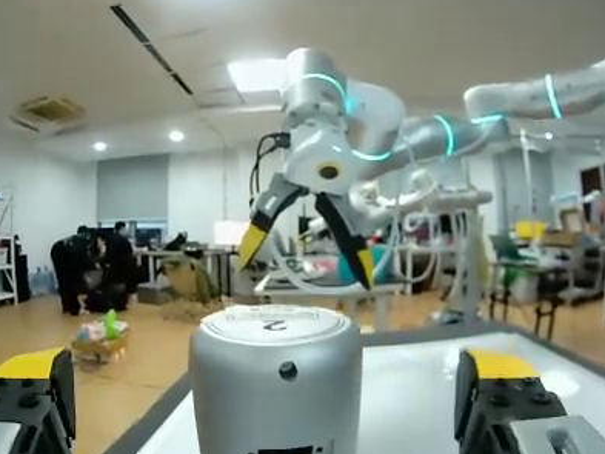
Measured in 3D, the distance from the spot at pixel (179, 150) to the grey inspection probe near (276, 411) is 5.44 m.
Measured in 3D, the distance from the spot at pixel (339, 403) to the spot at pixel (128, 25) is 2.74 m.
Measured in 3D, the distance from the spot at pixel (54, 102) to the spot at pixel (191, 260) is 2.56 m.
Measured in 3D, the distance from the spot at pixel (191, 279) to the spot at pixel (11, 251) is 2.82 m.
